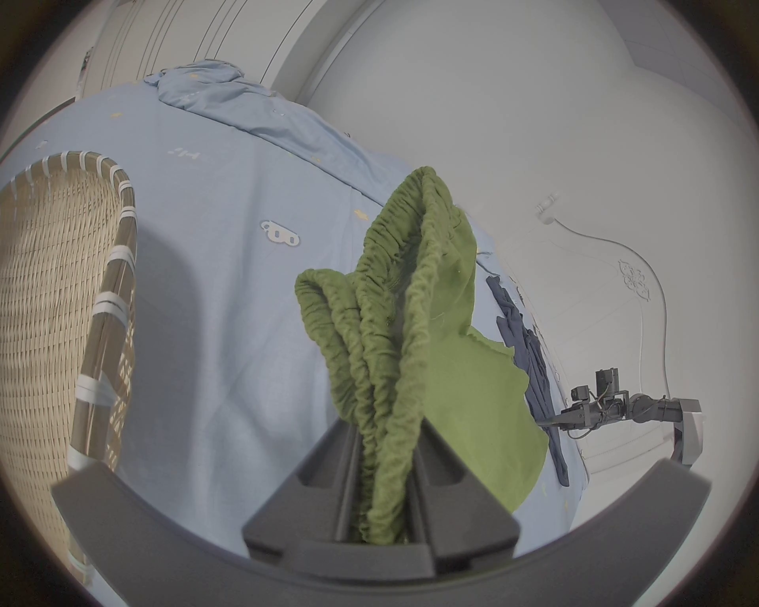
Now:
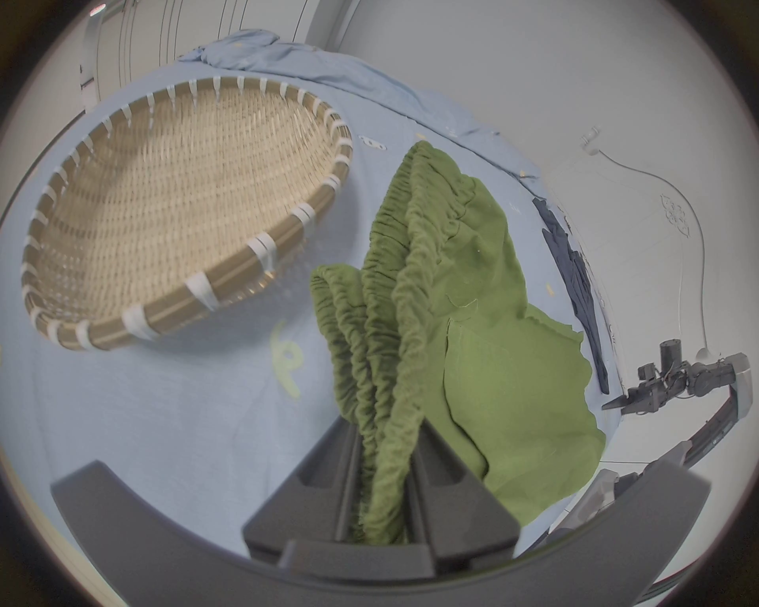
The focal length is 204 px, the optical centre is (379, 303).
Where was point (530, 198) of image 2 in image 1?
[484, 276]
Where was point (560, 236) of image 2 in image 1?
[515, 320]
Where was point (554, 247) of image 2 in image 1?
[508, 337]
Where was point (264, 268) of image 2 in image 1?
moved
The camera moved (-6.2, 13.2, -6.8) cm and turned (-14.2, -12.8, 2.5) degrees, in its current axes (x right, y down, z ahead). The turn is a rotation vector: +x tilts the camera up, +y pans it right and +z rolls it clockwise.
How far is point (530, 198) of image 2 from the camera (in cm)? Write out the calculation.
Same point in image 1: (484, 276)
Lens distortion: too large to triangulate
Depth ≈ 62.9 cm
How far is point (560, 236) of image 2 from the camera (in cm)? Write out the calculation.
Same point in image 1: (515, 320)
Lens distortion: too large to triangulate
Depth ≈ 54.0 cm
